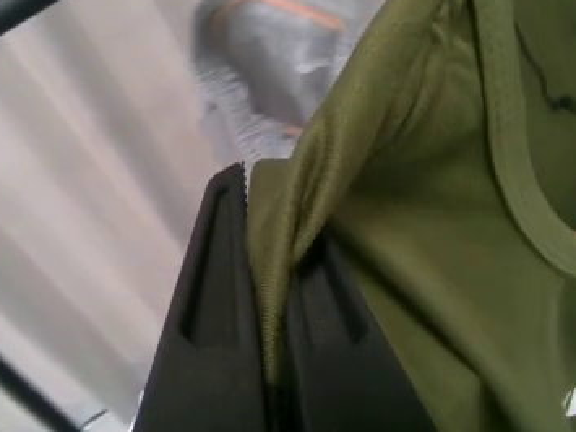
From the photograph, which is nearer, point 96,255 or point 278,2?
point 278,2

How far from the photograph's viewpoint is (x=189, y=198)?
1.22 meters

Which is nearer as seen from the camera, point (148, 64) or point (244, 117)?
point (244, 117)

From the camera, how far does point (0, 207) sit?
1.04 m

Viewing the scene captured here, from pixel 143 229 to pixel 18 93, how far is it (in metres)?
0.43

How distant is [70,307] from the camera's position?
4.084 feet

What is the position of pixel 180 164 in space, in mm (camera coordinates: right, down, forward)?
(-248, -118, 1190)

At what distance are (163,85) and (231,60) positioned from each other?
68.8 centimetres

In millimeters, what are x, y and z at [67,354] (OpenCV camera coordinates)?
(-544, 345, 1244)

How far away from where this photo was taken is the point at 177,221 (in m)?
1.24

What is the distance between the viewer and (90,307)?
1.27 m

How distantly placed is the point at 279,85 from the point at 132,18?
0.66 meters

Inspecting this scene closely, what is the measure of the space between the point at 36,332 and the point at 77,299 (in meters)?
0.12

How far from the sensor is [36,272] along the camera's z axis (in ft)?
3.79

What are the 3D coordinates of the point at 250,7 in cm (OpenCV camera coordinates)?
(-2.9, -16.0, 39.8)

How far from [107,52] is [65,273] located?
1.767 ft

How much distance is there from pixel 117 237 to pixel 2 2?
3.117ft

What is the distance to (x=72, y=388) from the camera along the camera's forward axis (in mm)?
1291

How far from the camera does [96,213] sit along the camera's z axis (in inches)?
45.20

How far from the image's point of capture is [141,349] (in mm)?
1415
